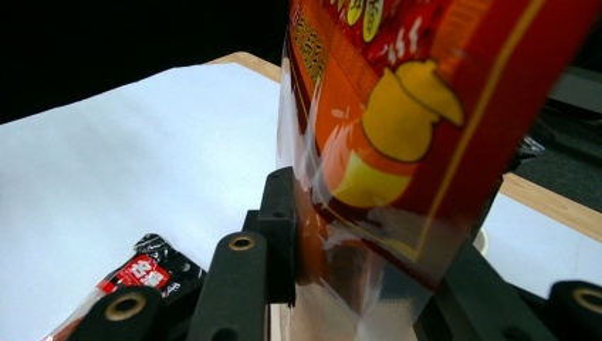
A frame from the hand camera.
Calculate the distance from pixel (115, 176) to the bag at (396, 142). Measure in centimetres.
43.1
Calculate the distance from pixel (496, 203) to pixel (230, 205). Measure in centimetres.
31.2
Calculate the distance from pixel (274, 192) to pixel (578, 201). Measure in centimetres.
160.7
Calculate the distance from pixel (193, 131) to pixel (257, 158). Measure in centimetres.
12.1
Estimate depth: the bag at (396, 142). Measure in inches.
1.8
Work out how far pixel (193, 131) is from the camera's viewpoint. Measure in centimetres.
46.8
